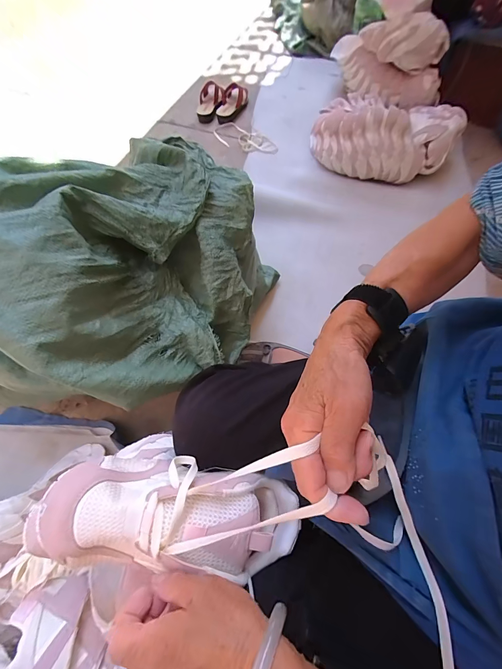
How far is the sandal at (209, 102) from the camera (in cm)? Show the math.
Edges: (213, 81), (205, 123)
Actual size ≈ 18.0 cm
Size in the image = √((213 - 205)² + (123 - 81)²) = 43 px
Focal length ≈ 310 px
Distance from the camera = focal length · actual size / size in the image = 310 · 18.0 / 43 = 129.8 cm
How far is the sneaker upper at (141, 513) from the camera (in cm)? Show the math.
Edges: (31, 508), (296, 536)
Actual size ≈ 25.4 cm
Size in the image = √((296 - 31)² + (536 - 508)²) = 266 px
Distance from the camera = focal length · actual size / size in the image = 310 · 25.4 / 266 = 29.6 cm
